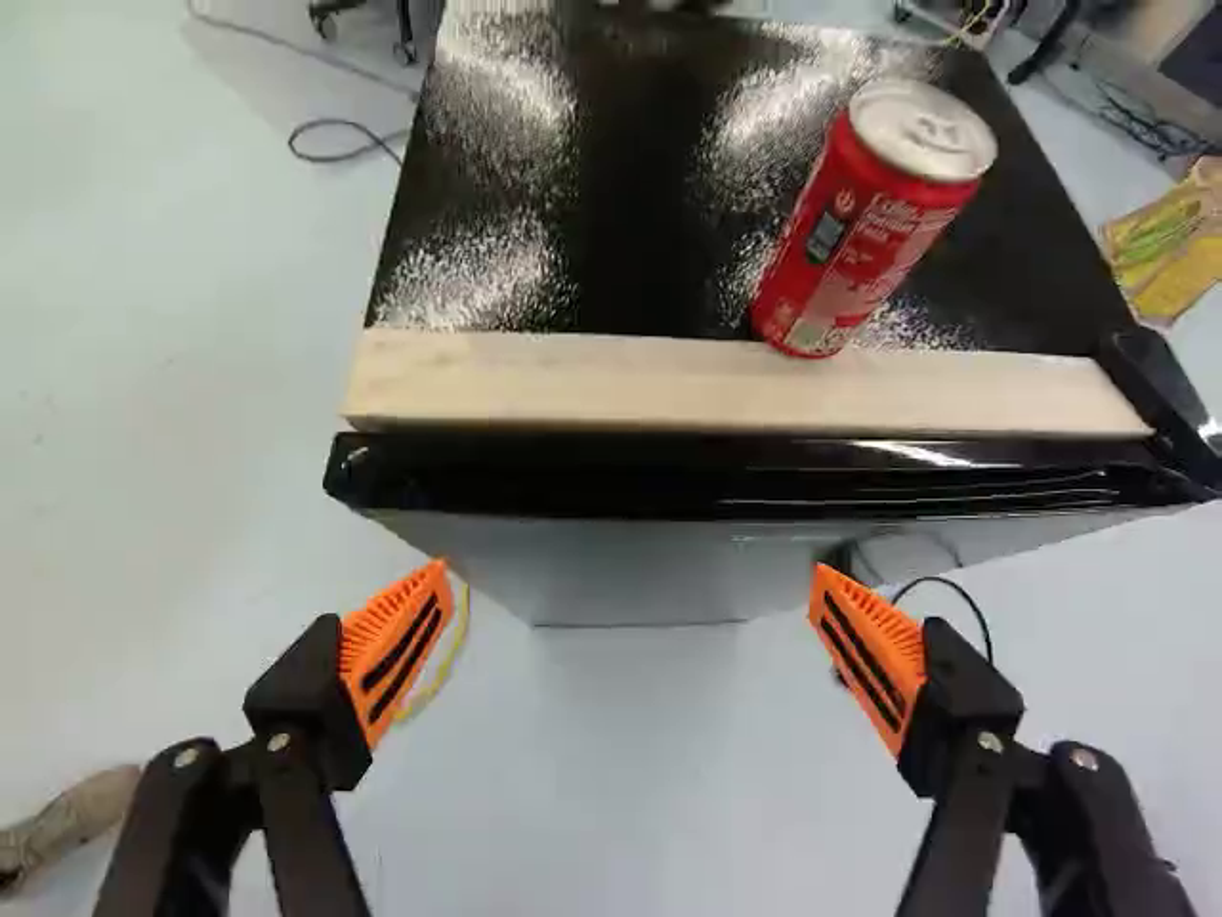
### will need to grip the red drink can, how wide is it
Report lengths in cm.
5.5

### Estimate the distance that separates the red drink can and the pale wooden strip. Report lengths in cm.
9.4

